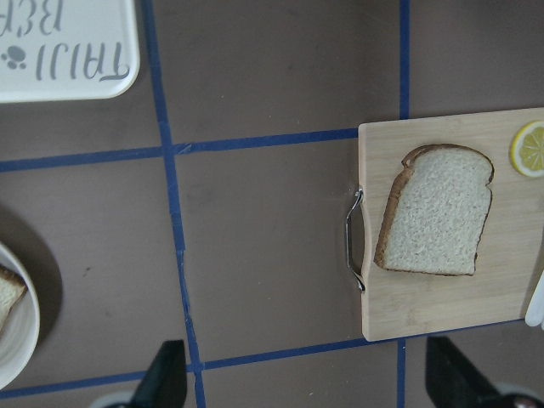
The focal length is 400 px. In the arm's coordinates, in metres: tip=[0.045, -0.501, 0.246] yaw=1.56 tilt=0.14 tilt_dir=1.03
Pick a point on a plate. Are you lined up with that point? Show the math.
Plate: at (19, 333)
Where the gripper would land: (255, 217)
Offset right in the picture ≈ -0.242 m
Offset up in the picture ≈ -0.110 m
Picture right, in the arm's axes = (cos(yaw), sin(yaw)) = (cos(1.56), sin(1.56)) = (0.011, 1.000)
Picture up, in the arm's axes = (-sin(yaw), cos(yaw)) = (-1.000, 0.011)
Move = offset right × picture right + offset up × picture up = -0.242 × (0.011, 1.000) + (-0.110) × (-1.000, 0.011) = (0.107, -0.243) m
New position = tip + move = (0.045, -0.501) + (0.107, -0.243) = (0.152, -0.744) m
Length of the move = √(0.107² + (-0.243)²) = 0.266 m
Lined up (within 0.02 m)? 0.266 ≥ 0.02, so no
